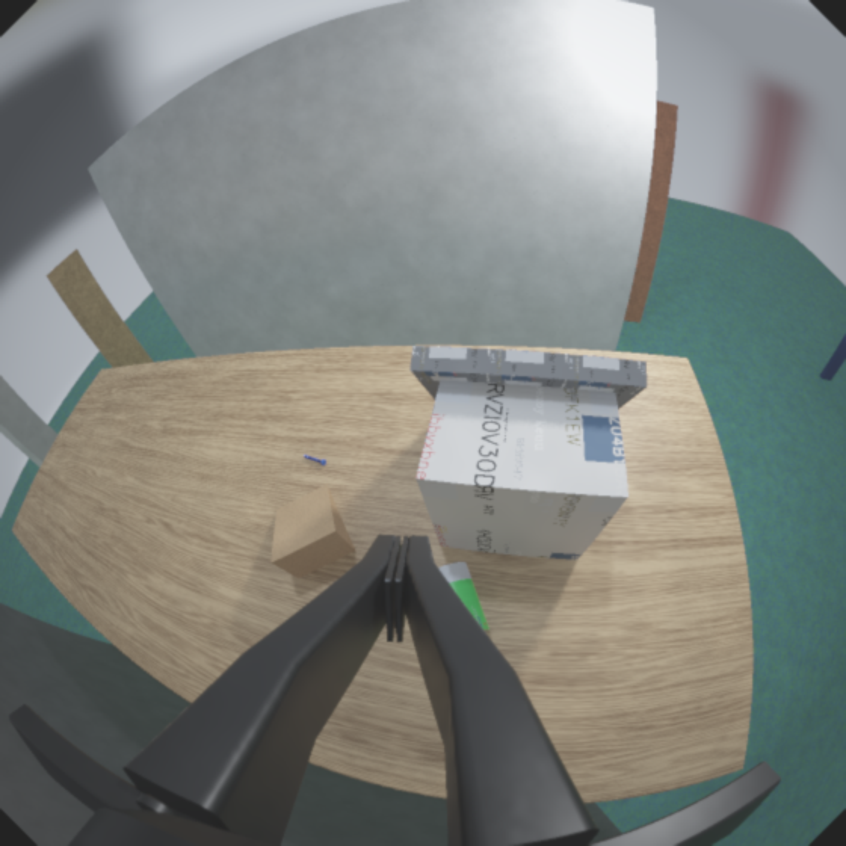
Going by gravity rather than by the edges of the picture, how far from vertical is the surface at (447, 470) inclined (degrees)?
90
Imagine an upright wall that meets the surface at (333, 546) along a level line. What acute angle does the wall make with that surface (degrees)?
0
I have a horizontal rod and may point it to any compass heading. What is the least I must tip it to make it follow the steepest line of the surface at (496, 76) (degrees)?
90
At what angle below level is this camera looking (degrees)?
51
